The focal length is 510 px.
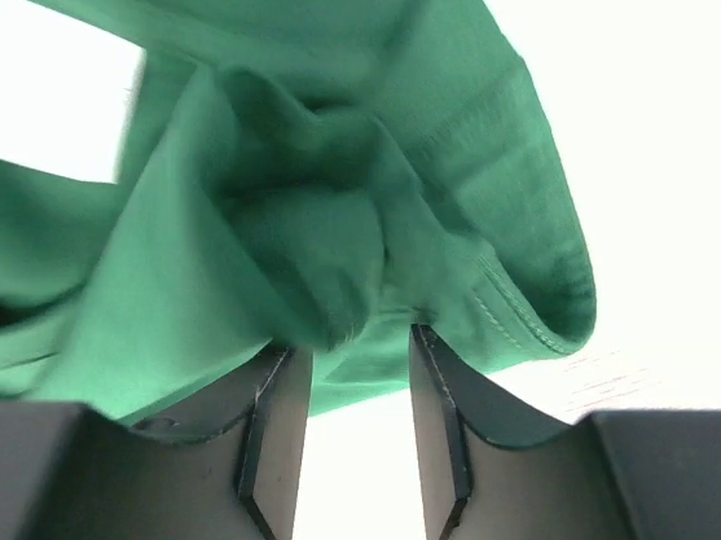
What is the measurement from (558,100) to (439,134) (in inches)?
1.23

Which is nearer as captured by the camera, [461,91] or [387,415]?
[461,91]

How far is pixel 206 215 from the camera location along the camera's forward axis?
11.9cm

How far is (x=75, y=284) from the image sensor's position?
14.2cm

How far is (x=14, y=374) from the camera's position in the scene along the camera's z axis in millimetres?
160

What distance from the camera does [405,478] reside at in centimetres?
23.4

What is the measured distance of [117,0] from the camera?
0.107m

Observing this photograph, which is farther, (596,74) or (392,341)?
(392,341)

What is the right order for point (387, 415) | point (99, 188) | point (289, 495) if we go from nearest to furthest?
1. point (289, 495)
2. point (99, 188)
3. point (387, 415)

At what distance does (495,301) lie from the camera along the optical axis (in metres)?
0.144

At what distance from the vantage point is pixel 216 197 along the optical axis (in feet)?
0.412

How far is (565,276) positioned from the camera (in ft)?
0.502

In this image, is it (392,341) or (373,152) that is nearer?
(373,152)

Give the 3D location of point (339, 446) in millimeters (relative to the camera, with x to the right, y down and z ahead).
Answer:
(-9, 77, 222)

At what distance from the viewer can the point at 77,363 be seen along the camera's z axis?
0.475 feet

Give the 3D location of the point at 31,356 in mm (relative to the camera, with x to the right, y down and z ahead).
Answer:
(-100, 26, 154)

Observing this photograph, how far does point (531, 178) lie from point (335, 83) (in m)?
0.058

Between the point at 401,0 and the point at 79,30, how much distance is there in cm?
7.1

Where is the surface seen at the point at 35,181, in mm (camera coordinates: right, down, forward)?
(-80, -22, 126)

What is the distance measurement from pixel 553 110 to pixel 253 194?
3.17 inches

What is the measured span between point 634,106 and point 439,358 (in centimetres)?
8.3

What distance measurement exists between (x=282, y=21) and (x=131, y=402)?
0.108 meters

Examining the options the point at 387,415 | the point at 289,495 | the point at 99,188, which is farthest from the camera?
the point at 387,415
